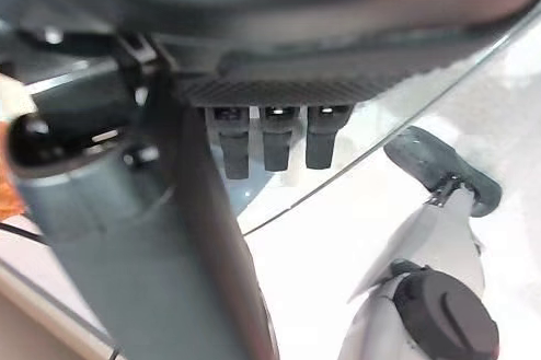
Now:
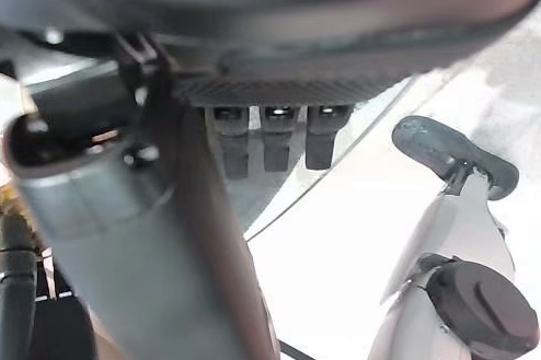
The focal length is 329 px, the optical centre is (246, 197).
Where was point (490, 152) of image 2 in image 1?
[476, 169]
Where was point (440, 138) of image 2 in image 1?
[431, 149]
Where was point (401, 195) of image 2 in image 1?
[385, 202]
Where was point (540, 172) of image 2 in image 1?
[522, 193]
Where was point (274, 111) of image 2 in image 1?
on the gripper
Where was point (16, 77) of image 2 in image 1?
on the gripper
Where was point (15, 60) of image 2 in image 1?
on the gripper
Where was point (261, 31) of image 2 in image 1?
on the gripper
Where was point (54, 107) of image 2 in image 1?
on the gripper
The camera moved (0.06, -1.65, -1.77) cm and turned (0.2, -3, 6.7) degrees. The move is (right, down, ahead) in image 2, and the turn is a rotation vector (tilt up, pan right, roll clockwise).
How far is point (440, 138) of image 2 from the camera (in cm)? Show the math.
In image 1: (431, 149)
Lens distortion: small
Corrected for the turn = (431, 149) rotated by (-0.2, 3, -6.7) degrees = (447, 126)
Shift in y = 126 - 138 = -12 px
Pixels from centre = 126 - 197 = -71 px
Depth = (focal length * move down - pixels from centre * move ahead) / shift = (329 * (-1.65) - (-71) * (-1.77)) / (-12) = (-542.85 - 125.67) / (-12) = -668.52 / (-12) = 55.7 cm
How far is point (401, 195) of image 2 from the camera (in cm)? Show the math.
In image 1: (385, 202)
Lens distortion: small
Corrected for the turn = (385, 202) rotated by (-0.2, 3, -6.7) degrees = (405, 186)
Shift in y = 186 - 195 = -9 px, too small to triangulate
Depth ≈ 63.0 cm
